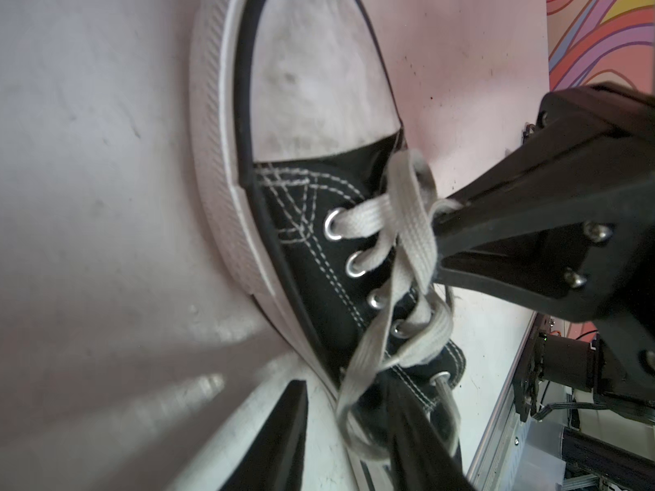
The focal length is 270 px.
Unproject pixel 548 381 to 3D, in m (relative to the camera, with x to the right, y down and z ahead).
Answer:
(0.338, 0.195, 0.399)

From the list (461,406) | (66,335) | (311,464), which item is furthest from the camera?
(461,406)

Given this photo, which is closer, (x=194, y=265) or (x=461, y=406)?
(x=194, y=265)

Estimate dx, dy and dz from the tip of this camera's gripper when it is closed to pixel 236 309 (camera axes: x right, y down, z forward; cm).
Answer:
(-3.8, -2.9, 0.3)

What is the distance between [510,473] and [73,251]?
46.9 centimetres

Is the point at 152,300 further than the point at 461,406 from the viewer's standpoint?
No

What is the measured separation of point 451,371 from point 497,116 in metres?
0.265

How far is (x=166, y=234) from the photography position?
81 mm

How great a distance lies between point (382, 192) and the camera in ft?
0.288

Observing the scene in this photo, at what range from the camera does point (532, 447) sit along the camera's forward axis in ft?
1.336

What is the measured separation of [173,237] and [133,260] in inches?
0.43

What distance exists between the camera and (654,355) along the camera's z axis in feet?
0.279

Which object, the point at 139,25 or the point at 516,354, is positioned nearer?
the point at 139,25

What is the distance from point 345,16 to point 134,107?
60 millimetres

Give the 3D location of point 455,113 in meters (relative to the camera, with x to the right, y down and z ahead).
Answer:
(0.098, -0.095, 0.203)

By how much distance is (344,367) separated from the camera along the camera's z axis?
0.096 metres

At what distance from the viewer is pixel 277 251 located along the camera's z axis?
0.077 metres

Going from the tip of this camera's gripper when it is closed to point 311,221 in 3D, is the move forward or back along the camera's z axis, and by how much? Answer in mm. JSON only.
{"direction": "back", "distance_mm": 19}

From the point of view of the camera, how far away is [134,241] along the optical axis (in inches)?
2.97

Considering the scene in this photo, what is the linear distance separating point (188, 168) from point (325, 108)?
0.142 feet

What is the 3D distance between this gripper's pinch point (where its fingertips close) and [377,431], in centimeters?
2.4

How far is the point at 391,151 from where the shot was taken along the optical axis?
9.6 centimetres

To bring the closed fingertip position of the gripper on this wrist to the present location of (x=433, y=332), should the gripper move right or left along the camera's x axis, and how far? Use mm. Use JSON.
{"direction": "right", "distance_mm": 33}

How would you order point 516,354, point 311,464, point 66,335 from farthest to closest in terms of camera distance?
point 516,354, point 311,464, point 66,335

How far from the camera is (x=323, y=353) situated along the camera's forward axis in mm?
92

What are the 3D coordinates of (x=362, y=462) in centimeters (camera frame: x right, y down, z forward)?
(1.7, 9.7, 13.1)

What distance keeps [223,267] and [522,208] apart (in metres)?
0.101
